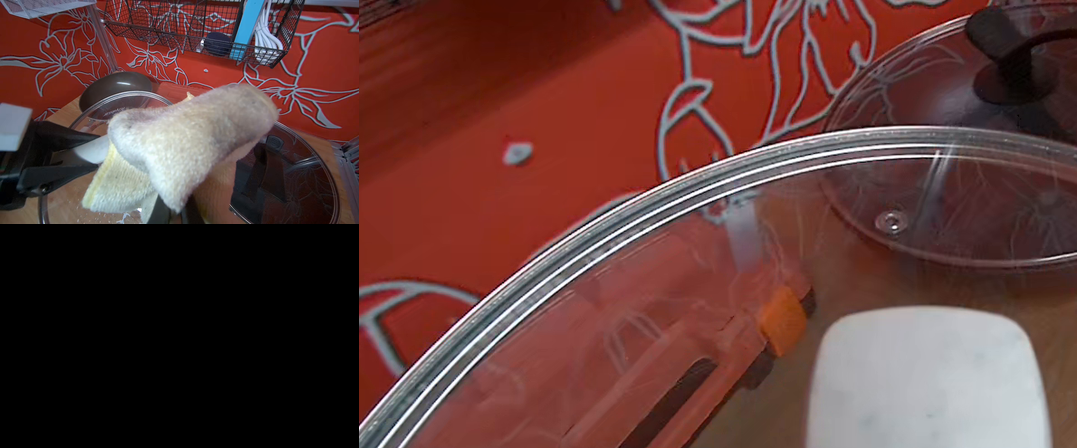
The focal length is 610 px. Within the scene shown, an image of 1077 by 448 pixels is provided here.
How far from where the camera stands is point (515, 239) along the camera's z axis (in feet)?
1.826

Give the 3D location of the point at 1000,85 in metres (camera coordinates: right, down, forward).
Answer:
(0.194, -0.093, 0.397)

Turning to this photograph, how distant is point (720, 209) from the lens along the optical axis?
0.208m

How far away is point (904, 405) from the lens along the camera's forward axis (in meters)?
0.093

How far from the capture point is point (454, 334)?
7.76 inches

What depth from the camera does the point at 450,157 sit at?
1.702 feet

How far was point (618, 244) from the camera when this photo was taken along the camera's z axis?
8.21 inches

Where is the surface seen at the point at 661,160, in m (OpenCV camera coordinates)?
(-0.042, -0.052, 0.599)

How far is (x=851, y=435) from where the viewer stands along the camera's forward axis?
0.092m

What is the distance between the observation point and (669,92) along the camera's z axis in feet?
1.929

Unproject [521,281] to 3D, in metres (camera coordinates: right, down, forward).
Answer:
(-0.052, 0.017, 0.204)

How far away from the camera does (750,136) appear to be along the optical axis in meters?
0.639
